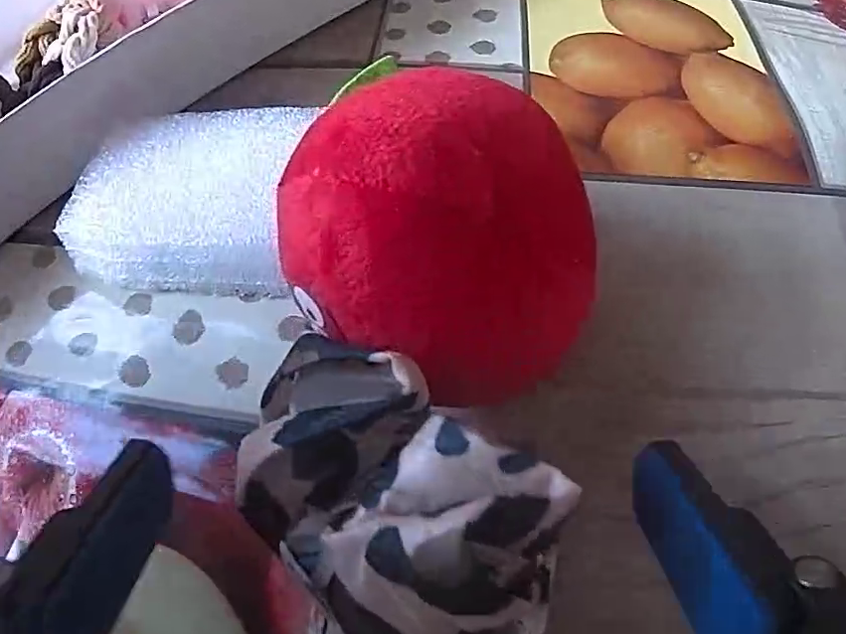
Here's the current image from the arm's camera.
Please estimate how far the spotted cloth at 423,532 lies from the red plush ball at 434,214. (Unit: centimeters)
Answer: 4.8 cm
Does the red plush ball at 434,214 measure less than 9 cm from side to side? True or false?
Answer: True.
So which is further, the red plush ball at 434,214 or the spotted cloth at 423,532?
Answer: The more distant is the red plush ball.
